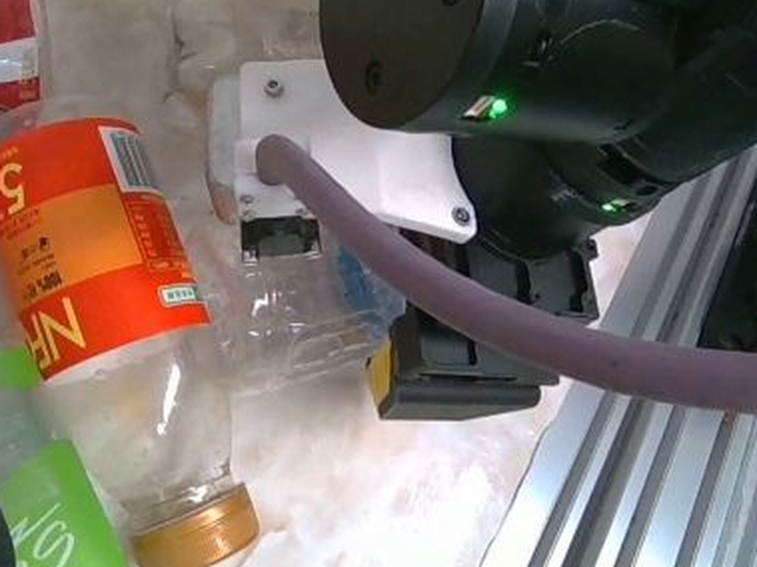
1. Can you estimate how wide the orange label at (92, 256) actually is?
roughly 2.2 inches
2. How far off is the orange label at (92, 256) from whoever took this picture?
roughly 9.6 inches
